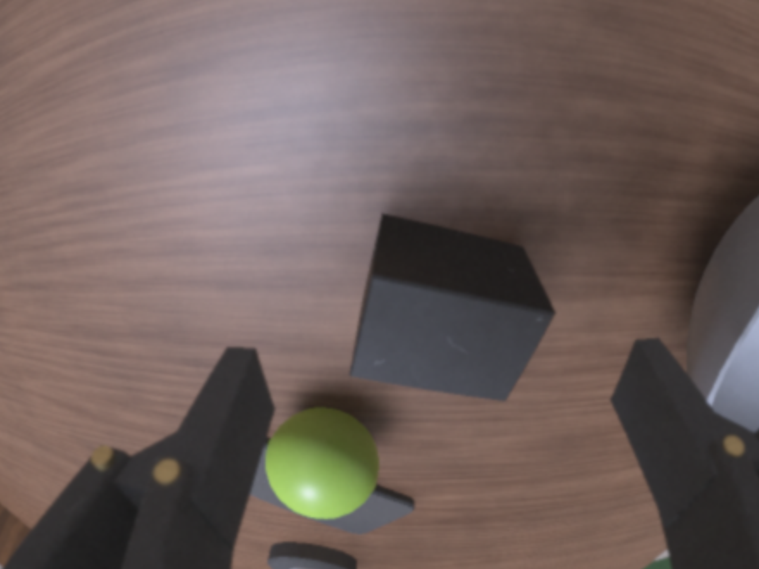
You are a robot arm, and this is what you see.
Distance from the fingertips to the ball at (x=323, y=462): 9.4 cm.
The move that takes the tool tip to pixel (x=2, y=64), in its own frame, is 19.4 cm to the left, 9.8 cm up and 6.8 cm forward.
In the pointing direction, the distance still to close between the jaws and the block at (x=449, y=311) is 2.4 cm.
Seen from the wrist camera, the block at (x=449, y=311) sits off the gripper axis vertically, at 0.3 cm up.
